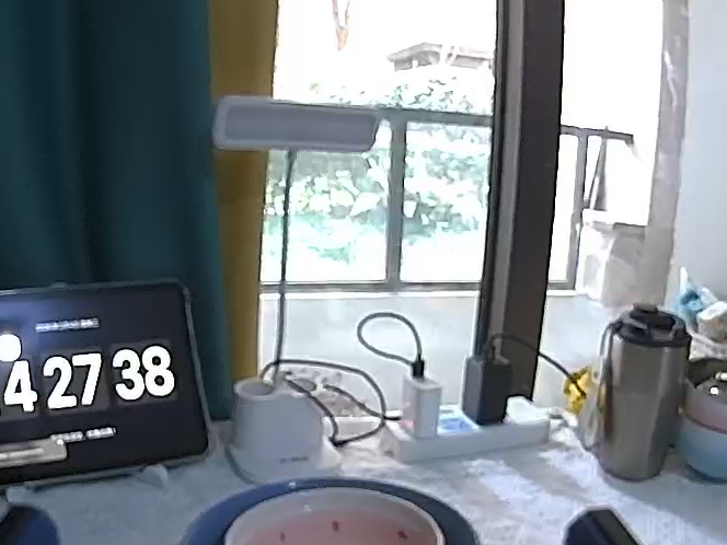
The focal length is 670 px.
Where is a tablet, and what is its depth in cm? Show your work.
Location: (69, 380)
Edges: (63, 285), (83, 476)
Span in pixels = √((83 - 63)² + (476 - 285)²) = 192 px
Real span ≈ 17.6 cm
Distance from the camera = focal length · real span / span in pixels = 670 · 17.6 / 192 = 61.4 cm
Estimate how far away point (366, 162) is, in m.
2.199
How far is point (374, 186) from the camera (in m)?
2.239
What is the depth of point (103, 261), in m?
0.637
